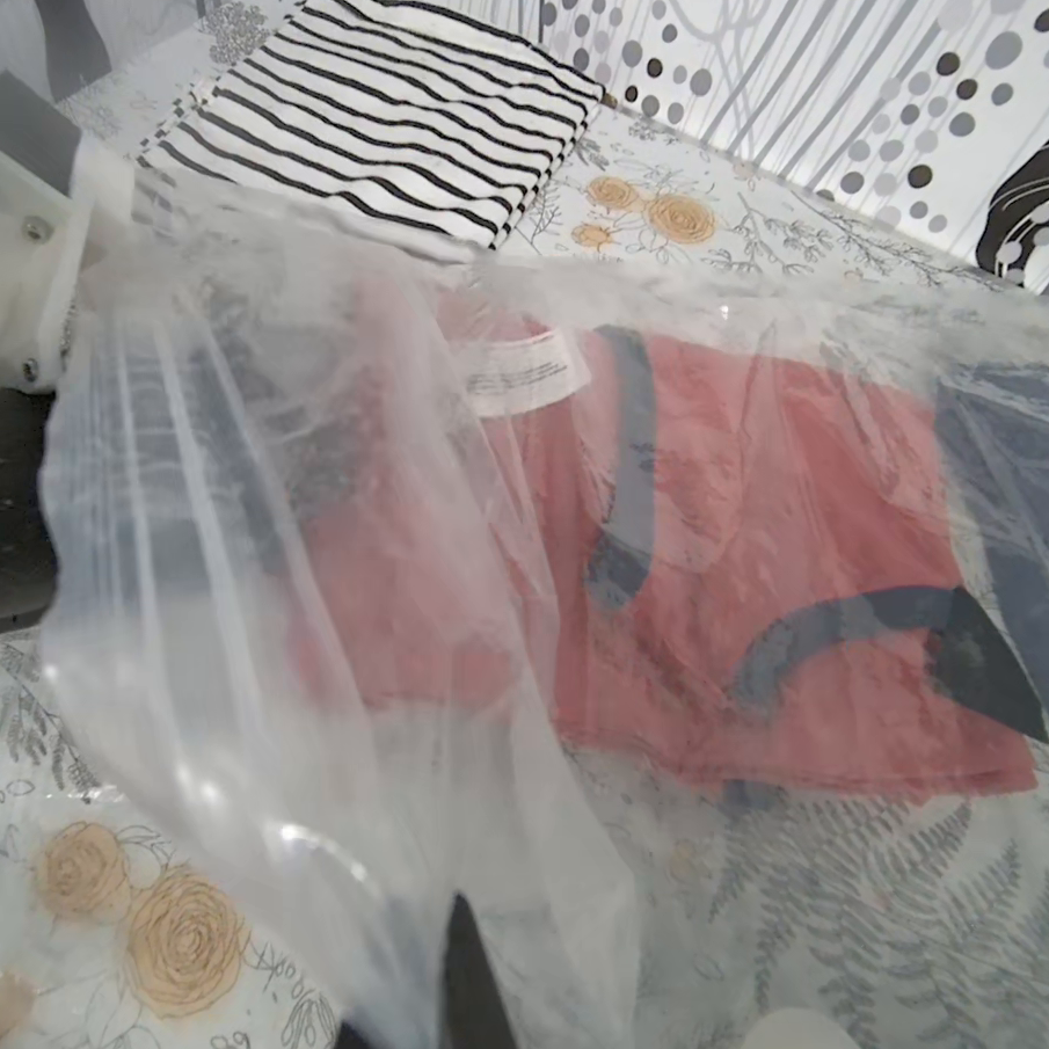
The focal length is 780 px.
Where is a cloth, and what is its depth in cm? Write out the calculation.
Pixel: (403, 110)
Endpoints: (225, 71), (569, 150)
Apparent size = sqrt((569 - 225)**2 + (150 - 71)**2) = 353 px
Physical size ~ 20.7 cm
Depth = focal length * physical size / apparent size = 780 * 20.7 / 353 = 45.7 cm
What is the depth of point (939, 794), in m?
0.28
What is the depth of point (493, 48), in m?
0.50
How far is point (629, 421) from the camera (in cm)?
33.8
